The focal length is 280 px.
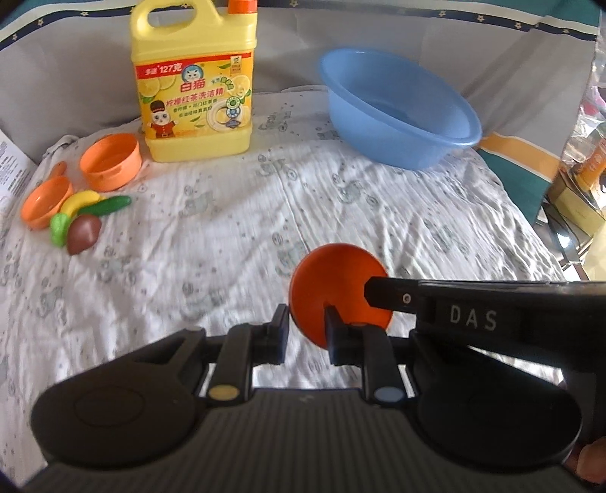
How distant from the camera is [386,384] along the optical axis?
0.065m

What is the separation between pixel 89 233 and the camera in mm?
251

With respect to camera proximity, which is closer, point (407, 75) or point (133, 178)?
point (133, 178)

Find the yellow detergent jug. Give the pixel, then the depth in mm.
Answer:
(195,87), 274 mm

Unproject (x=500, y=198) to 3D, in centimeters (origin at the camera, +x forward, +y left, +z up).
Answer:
(41.3, -34.8, 8.0)

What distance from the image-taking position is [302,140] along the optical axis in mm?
399

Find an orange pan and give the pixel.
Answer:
(44, 203)

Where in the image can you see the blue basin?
[398,114]

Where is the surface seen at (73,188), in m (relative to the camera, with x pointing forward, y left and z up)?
(0.295, 0.332, 0.078)

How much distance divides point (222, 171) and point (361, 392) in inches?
13.10

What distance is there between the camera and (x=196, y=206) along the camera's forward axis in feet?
1.003

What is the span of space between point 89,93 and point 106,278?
1.193 feet

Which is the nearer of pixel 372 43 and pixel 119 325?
pixel 119 325

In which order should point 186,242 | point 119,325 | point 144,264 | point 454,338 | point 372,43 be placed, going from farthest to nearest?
point 372,43, point 186,242, point 144,264, point 119,325, point 454,338

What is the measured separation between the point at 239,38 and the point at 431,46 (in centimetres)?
39.6

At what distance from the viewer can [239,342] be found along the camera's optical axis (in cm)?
8.8

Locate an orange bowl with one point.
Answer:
(110,163)

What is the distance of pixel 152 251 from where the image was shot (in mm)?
263

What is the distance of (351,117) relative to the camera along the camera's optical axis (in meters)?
0.351

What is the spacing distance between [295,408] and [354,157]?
0.379 metres

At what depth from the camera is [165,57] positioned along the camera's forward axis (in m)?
0.233

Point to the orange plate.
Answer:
[337, 292]
